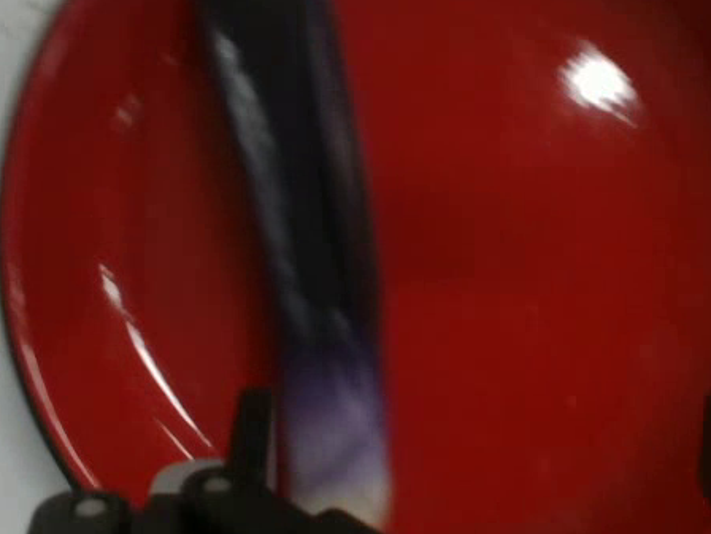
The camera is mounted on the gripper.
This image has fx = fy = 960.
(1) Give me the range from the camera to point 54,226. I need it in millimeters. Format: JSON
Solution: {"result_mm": 300}
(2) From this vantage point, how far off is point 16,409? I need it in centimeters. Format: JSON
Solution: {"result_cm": 31.7}
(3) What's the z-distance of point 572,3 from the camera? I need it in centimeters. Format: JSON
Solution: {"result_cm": 30.0}
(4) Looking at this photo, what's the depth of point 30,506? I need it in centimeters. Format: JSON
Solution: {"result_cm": 31.4}
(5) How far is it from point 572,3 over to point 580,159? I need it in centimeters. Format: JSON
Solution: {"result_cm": 4.9}
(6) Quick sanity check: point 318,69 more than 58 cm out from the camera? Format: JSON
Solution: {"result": false}
